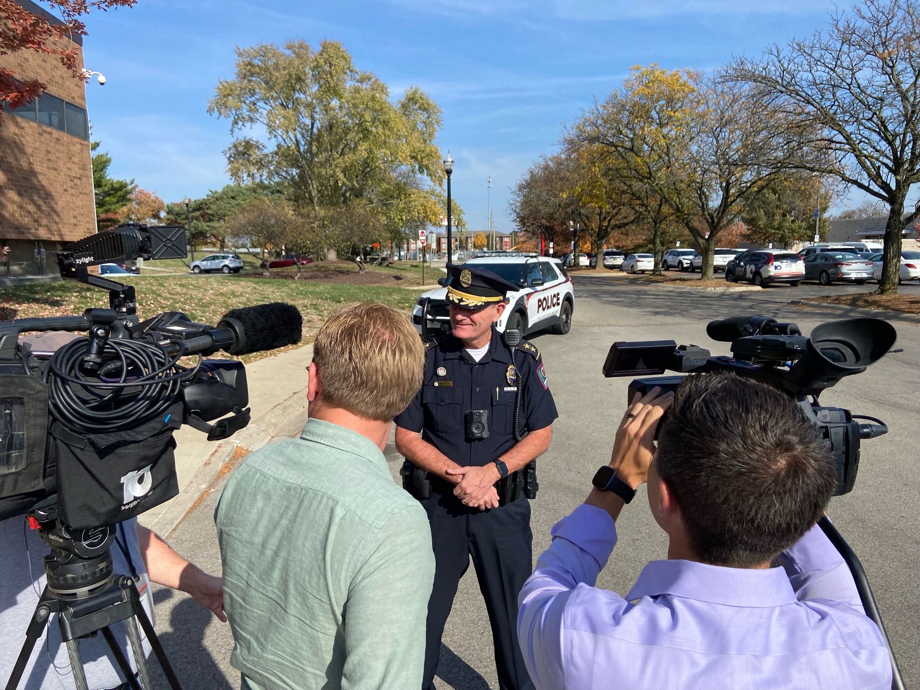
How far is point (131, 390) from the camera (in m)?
1.311
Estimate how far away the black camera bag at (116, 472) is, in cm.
131.8
